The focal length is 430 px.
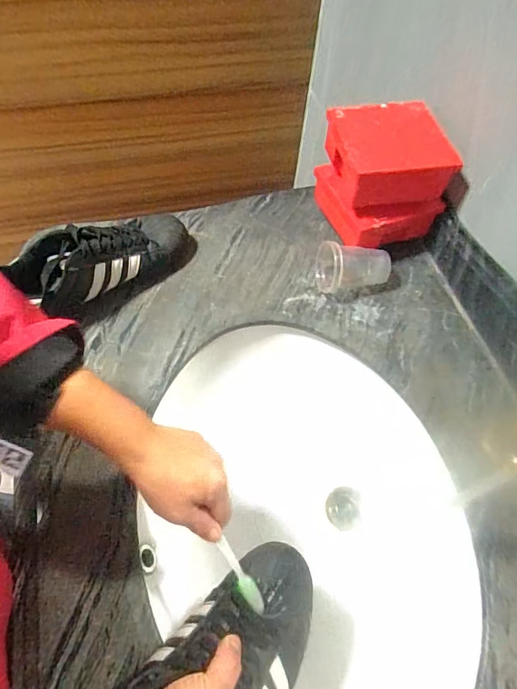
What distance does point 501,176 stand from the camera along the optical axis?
0.54 m

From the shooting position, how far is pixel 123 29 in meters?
0.80

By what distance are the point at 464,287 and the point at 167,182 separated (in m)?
0.82

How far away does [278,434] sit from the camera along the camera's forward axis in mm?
649

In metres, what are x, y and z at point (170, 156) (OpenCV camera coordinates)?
(-0.220, -0.468, 1.072)

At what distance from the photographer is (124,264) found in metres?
0.56

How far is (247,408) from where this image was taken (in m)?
0.65

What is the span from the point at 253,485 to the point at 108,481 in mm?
248

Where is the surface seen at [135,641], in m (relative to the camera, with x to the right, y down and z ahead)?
(-0.112, 0.271, 0.393)

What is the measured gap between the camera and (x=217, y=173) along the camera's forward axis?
1141 millimetres

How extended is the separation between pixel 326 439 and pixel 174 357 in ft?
0.85

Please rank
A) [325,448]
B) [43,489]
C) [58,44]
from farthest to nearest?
[58,44] > [325,448] > [43,489]

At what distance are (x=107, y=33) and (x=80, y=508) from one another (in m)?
0.83

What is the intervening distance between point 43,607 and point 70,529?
0.07 meters

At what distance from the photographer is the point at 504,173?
533 millimetres

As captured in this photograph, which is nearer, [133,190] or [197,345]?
[197,345]

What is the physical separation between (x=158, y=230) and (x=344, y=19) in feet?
2.18

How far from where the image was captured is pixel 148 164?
1.07 m

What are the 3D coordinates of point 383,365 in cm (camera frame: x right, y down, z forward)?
(16.1, 2.8, 55.4)

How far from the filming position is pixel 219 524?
399mm

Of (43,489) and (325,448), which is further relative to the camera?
(325,448)

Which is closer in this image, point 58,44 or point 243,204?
point 243,204

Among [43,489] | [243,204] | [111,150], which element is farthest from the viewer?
[111,150]
